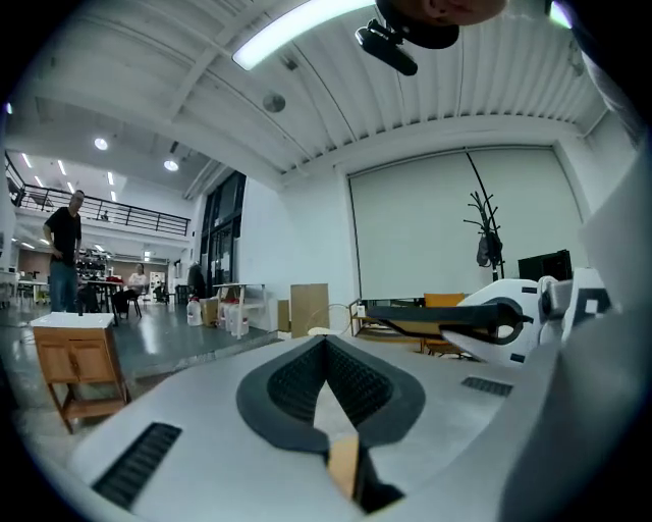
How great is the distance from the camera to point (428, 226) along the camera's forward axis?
165.8cm

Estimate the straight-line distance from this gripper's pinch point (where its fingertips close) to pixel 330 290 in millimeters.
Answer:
1911

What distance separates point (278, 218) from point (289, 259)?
2.646ft

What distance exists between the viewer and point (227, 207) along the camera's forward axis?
14.499 feet

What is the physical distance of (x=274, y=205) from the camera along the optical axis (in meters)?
2.71

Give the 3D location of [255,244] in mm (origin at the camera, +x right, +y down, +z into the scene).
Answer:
(-1354, -312, 2880)

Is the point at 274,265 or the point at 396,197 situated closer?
the point at 396,197

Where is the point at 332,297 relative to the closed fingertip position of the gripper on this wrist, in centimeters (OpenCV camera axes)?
(10.2, 42.8, 184.9)

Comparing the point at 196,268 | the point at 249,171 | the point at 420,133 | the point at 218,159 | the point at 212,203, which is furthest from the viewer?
the point at 212,203

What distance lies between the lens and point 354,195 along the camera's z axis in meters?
2.19

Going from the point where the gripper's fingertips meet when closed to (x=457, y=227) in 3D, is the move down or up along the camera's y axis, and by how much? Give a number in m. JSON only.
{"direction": "up", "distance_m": 0.436}

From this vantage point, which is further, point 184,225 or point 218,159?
point 184,225

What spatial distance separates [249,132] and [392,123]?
1.90 m

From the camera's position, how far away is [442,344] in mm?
1076

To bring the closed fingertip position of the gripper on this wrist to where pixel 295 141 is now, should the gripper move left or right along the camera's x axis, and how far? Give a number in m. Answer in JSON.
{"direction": "left", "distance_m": 0.407}

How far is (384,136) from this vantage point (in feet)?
5.53

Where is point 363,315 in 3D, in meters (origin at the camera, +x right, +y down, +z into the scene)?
(0.381, 0.543, 1.433)

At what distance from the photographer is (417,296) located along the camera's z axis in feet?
5.39

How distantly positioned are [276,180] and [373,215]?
175.3cm

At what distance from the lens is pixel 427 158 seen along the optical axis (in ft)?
5.55

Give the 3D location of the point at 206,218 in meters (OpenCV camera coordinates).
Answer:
(-4.785, -1.683, 5.280)

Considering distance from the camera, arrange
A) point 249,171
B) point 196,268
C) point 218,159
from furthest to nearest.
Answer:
point 196,268
point 249,171
point 218,159

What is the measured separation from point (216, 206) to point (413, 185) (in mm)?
6200

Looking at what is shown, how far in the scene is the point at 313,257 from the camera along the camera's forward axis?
2173mm

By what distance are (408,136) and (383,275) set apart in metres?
1.87

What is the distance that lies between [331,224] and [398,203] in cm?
95.3

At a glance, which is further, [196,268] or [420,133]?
[196,268]
